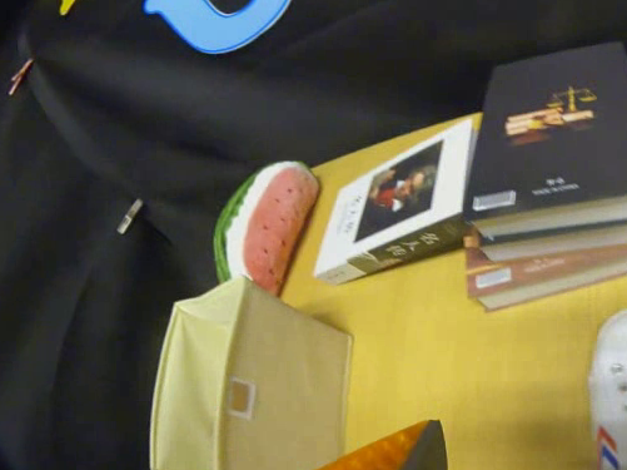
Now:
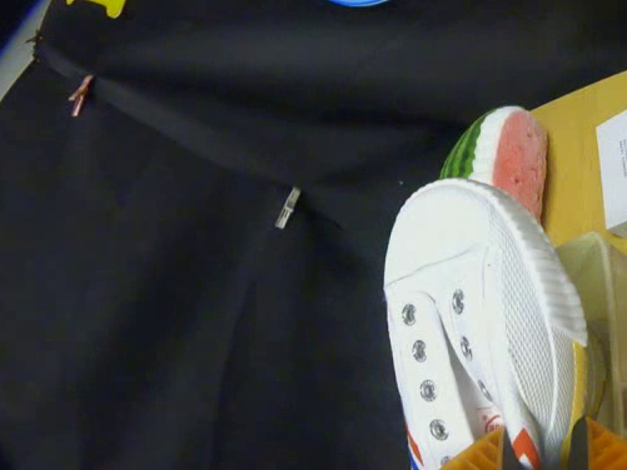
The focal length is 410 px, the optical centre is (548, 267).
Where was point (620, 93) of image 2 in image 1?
[381, 158]
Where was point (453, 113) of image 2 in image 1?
[262, 156]
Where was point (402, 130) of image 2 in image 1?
[224, 164]
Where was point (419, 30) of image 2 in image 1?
[248, 79]
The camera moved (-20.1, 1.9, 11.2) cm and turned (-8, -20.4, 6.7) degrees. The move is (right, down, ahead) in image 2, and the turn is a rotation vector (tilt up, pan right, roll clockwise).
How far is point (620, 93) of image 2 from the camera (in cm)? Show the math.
Same point in image 1: (381, 158)
Lens distortion: too large to triangulate
Depth by eye ≈ 60.9 cm
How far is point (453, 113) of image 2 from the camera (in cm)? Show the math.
Same point in image 1: (262, 156)
Lens distortion: too large to triangulate
Depth by eye ≈ 79.4 cm
